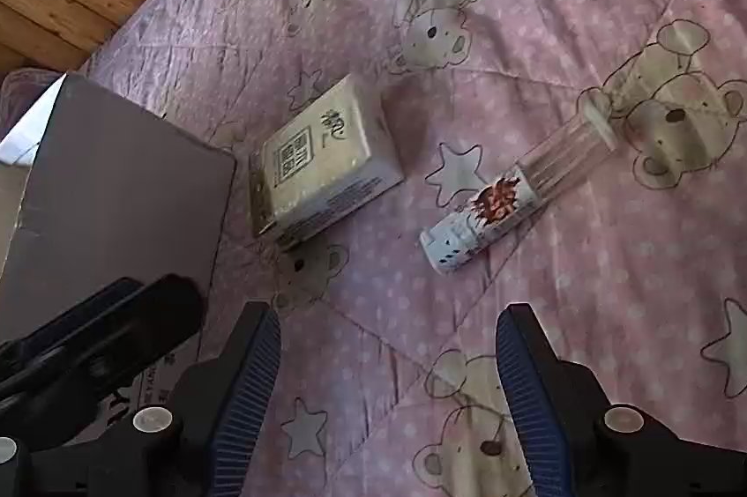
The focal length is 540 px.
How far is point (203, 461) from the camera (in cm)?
7.0
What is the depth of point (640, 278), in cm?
15.3
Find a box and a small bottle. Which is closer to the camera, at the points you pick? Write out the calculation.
Box: pixel (330, 160), depth ≈ 23.1 cm
Small bottle: pixel (585, 140), depth ≈ 18.3 cm
Depths: 18.3 < 23.1
Closer to the camera: small bottle
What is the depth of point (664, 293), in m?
0.15
